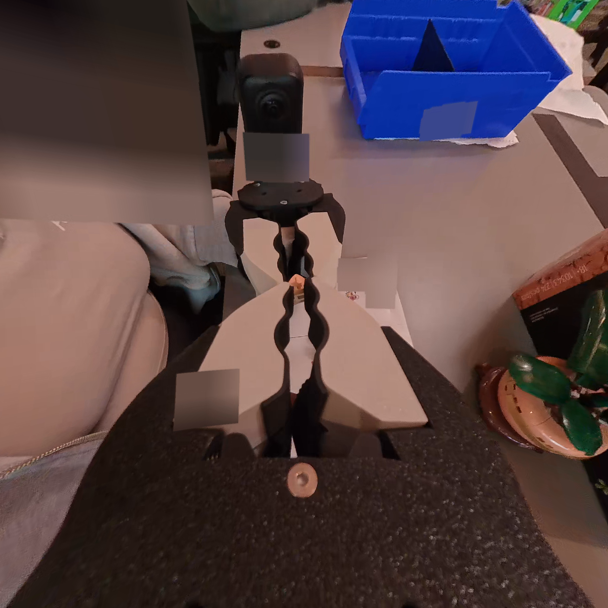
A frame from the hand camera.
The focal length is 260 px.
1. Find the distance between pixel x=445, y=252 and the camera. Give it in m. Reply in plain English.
0.356 meters.
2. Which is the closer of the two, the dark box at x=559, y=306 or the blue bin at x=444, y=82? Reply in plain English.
Closer: the dark box
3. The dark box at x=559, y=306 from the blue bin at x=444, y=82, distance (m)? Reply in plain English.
About 0.328 meters.
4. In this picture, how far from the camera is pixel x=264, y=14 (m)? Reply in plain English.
Close to 0.533 meters.
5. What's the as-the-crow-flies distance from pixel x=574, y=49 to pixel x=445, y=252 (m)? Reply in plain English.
Around 0.610 meters, point to point.
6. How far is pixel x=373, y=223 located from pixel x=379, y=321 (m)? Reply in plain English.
Close to 0.151 meters.
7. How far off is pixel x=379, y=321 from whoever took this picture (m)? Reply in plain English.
Depth: 0.310 meters.
